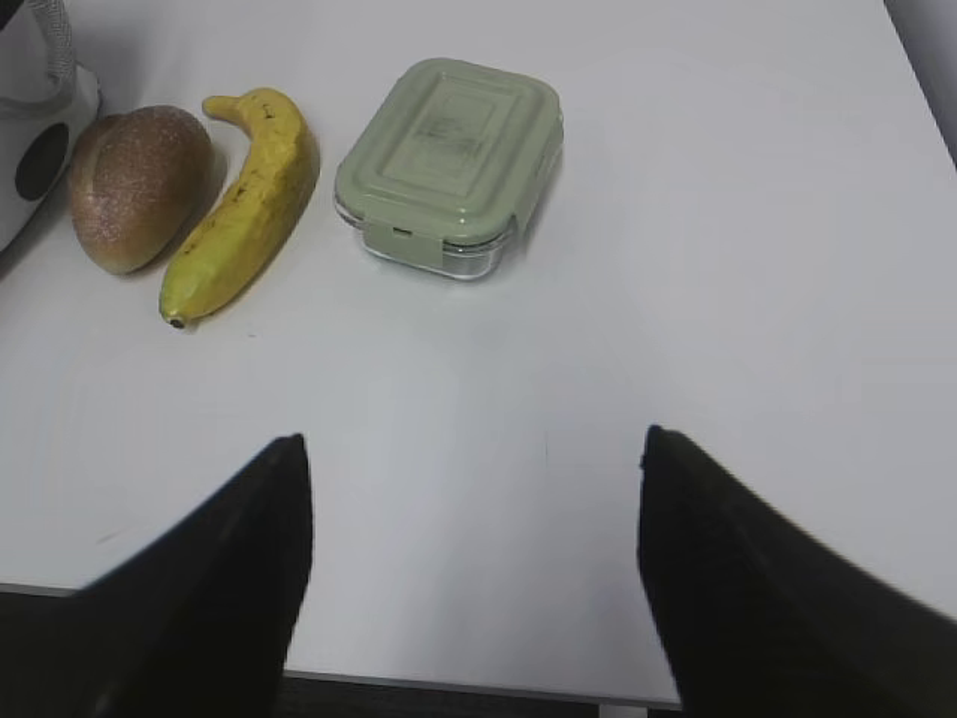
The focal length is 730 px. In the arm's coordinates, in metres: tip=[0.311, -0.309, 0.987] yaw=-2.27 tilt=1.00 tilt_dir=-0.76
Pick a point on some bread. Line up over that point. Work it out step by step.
Bread: at (141, 186)
Where the gripper would land: (414, 684)
Gap right in the image ≈ -0.156 m
Gap up in the image ≈ 0.243 m
Image right, in the arm's axes = (cos(yaw), sin(yaw)) = (cos(-2.27), sin(-2.27)) = (-0.644, -0.765)
Image up, in the arm's axes = (-sin(yaw), cos(yaw)) = (0.765, -0.644)
Move = gap right × image right + gap up × image up = -0.156 × (-0.644, -0.765) + 0.243 × (0.765, -0.644) = (0.286, -0.037) m
New position = tip + move = (0.311, -0.309) + (0.286, -0.037) = (0.597, -0.346) m
Distance to move = √(0.286² + (-0.037)²) = 0.288 m
Lined up already (within 0.02 m)? 0.288 ≥ 0.02, so no
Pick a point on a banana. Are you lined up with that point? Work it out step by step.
Banana: at (247, 196)
Where the gripper would land: (414, 684)
Gap right in the image ≈ -0.103 m
Gap up in the image ≈ 0.252 m
Image right, in the arm's axes = (cos(yaw), sin(yaw)) = (cos(-2.27), sin(-2.27)) = (-0.644, -0.765)
Image up, in the arm's axes = (-sin(yaw), cos(yaw)) = (0.765, -0.644)
Move = gap right × image right + gap up × image up = -0.103 × (-0.644, -0.765) + 0.252 × (0.765, -0.644) = (0.259, -0.083) m
New position = tip + move = (0.311, -0.309) + (0.259, -0.083) = (0.570, -0.392) m
Distance to move = √(0.259² + (-0.083)²) = 0.272 m
Lined up (within 0.02 m)? 0.272 ≥ 0.02, so no
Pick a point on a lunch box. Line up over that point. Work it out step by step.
Lunch box: at (449, 165)
Where the gripper would land: (414, 684)
Gap right in the image ≈ 0.009 m
Gap up in the image ≈ 0.253 m
Image right, in the arm's axes = (cos(yaw), sin(yaw)) = (cos(-2.27), sin(-2.27)) = (-0.644, -0.765)
Image up, in the arm's axes = (-sin(yaw), cos(yaw)) = (0.765, -0.644)
Move = gap right × image right + gap up × image up = 0.009 × (-0.644, -0.765) + 0.253 × (0.765, -0.644) = (0.188, -0.170) m
New position = tip + move = (0.311, -0.309) + (0.188, -0.170) = (0.499, -0.479) m
Distance to move = √(0.188² + (-0.170)²) = 0.253 m
Lined up already (within 0.02 m)? 0.253 ≥ 0.02, so no
